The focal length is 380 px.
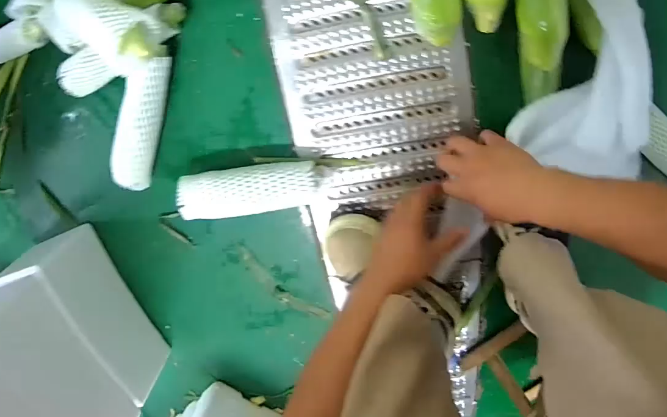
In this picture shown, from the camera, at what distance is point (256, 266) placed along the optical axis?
625mm

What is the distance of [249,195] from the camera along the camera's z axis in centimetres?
50.1

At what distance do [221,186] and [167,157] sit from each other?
145 mm

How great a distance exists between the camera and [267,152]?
0.532 metres

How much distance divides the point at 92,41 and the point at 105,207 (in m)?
0.330

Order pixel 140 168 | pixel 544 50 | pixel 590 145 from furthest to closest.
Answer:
pixel 140 168, pixel 590 145, pixel 544 50

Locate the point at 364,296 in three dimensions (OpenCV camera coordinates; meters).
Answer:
(0.033, 0.096, 0.399)

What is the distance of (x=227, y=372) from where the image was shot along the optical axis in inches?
30.56

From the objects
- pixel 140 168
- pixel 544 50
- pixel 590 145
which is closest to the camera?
pixel 544 50

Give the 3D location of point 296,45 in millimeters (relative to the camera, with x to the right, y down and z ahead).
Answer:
(-49, -212, 458)

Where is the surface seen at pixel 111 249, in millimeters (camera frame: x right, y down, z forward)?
(-445, 87, 658)

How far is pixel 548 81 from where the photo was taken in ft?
1.285

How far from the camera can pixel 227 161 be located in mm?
545

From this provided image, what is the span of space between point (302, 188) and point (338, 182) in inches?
2.33

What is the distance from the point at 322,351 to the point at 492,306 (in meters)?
0.364

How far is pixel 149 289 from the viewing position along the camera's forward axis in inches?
27.40

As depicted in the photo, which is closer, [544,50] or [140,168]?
[544,50]

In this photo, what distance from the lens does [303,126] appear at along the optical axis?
50.9cm

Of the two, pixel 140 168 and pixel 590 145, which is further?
pixel 140 168

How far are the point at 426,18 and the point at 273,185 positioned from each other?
0.287 meters

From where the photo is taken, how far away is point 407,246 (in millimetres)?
425

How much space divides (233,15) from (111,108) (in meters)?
0.263
